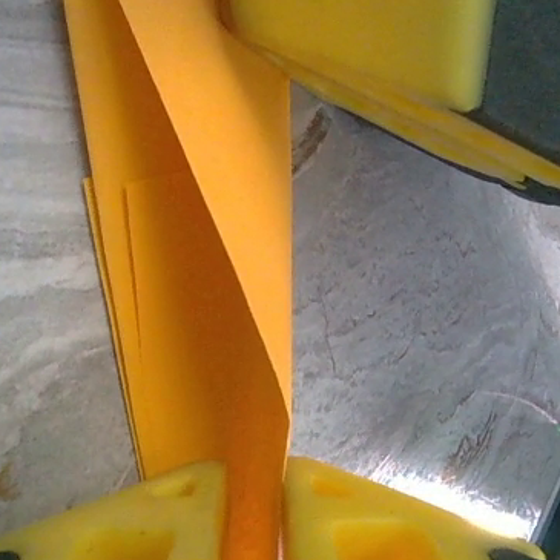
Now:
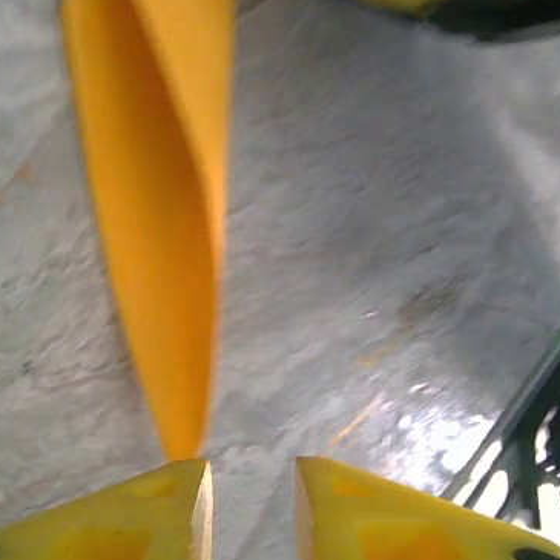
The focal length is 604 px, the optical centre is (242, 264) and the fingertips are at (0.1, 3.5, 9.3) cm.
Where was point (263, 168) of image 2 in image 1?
[309, 360]
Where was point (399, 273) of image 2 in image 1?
[439, 434]
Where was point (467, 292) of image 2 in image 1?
[499, 429]
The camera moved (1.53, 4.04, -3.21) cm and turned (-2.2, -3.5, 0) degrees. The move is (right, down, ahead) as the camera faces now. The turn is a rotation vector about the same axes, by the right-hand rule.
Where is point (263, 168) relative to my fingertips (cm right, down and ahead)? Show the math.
Match in image 1: (309, 360)
Lens distortion: small
Corrected for the turn = (309, 360) rotated by (2.2, 3.5, 0) degrees = (346, 337)
Disparity in y = 337 - 168 = 169 px
Pixels from centre = 337 - 264 = 73 px
Depth = (focal length · move down - pixels from centre · move ahead) / disparity = (604 · 4.04 - 73 · (-3.21)) / 169 = (2440.16 - (-234.33)) / 169 = 2674.49 / 169 = 15.8 cm
Right of the camera = (x - centre x) · depth / focal length = (263 - 242) · 15.8 / 604 = 0.5 cm
Down from the camera = (y - centre y) · depth / focal length = (168 - 264) · 15.8 / 604 = -2.5 cm
Offset = (right, down, depth) - fingertips = (0.5, -2.5, 15.8) - (0.1, 3.5, 9.3) = (0.4, -6.0, 6.5) cm
Would the fingertips close on that exact spot? no
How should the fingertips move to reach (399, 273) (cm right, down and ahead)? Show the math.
Match in image 1: (439, 434)
Lens distortion: small
Corrected for the turn = (439, 434) rotated by (2.2, 3.5, 0) degrees = (478, 413)
Disparity in y = 413 - 273 = 140 px
Pixels from centre = 413 - 264 = 149 px
Depth = (focal length · move down - pixels from centre · move ahead) / disparity = (604 · 4.04 - 149 · (-3.21)) / 140 = (2440.16 - (-478.29)) / 140 = 2918.45 / 140 = 20.8 cm
Right of the camera = (x - centre x) · depth / focal length = (399 - 242) · 20.8 / 604 = 5.4 cm
Down from the camera = (y - centre y) · depth / focal length = (273 - 264) · 20.8 / 604 = 0.3 cm
Offset = (right, down, depth) - fingertips = (5.4, 0.3, 20.8) - (0.1, 3.5, 9.3) = (5.3, -3.2, 11.5) cm
Would the fingertips close on that exact spot? no
